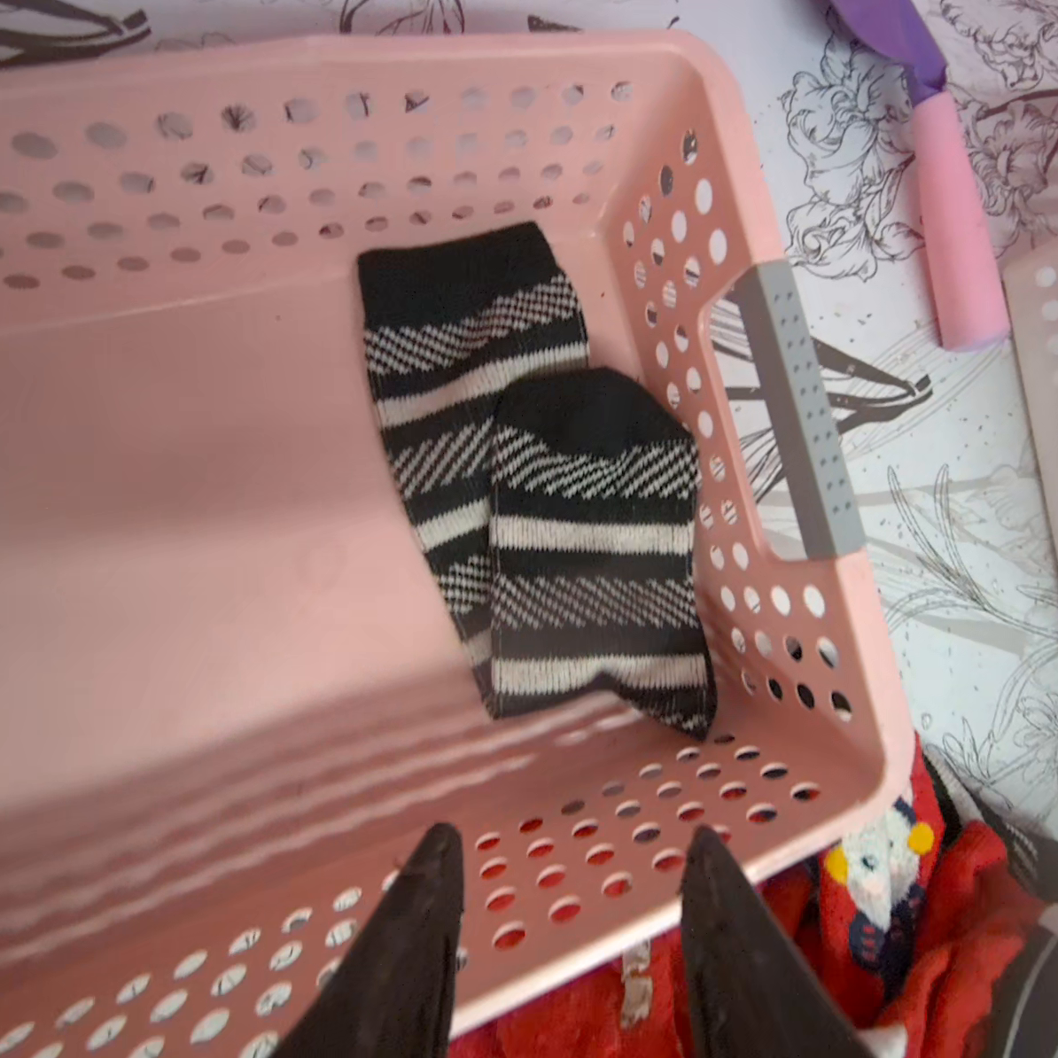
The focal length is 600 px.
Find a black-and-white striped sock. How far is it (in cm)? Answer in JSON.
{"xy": [544, 480], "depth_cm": 21.6}
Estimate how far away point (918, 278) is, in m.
0.282
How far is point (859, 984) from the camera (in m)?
0.186
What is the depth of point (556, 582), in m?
0.209
